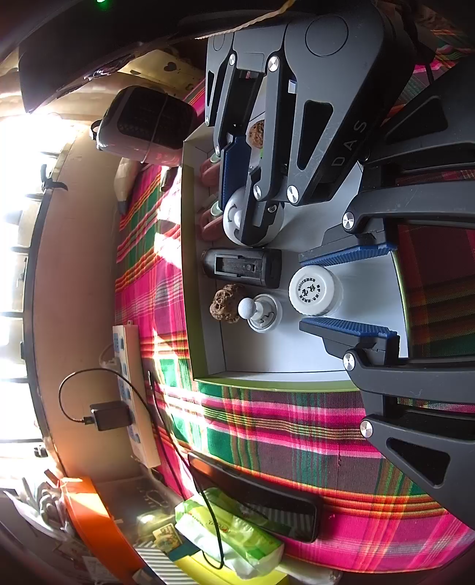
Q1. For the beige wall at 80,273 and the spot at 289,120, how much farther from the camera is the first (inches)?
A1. Relative to the camera, the beige wall at 80,273 is deeper than the spot at 289,120 by 12.9 inches.

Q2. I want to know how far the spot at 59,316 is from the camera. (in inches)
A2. The camera is separated from the spot at 59,316 by 13.6 inches.

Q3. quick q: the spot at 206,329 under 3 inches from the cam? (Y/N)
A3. N

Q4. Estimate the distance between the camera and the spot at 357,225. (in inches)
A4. In camera coordinates, the spot at 357,225 has a depth of 2.9 inches.

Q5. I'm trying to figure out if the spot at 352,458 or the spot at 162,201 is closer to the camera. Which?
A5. Of the spot at 352,458 and the spot at 162,201, the one in front from the camera's view is the spot at 352,458.

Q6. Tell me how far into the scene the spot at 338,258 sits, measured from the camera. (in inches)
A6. The spot at 338,258 lies at roughly 3.6 inches from the camera.

